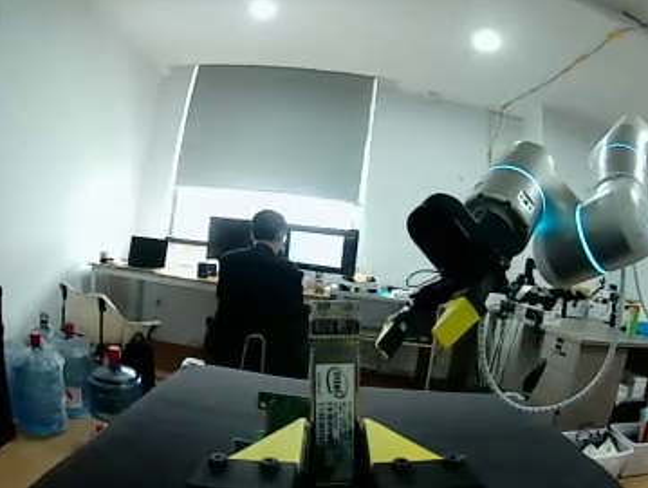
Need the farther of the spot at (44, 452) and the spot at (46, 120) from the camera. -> spot at (46, 120)
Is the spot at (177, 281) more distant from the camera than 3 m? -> no
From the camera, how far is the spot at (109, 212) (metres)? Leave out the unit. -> 2.72
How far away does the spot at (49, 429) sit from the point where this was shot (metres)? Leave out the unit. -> 1.29
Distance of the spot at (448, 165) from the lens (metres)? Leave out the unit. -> 3.07
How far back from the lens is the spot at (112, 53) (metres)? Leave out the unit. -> 2.31
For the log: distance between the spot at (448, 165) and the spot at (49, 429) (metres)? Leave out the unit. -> 3.33
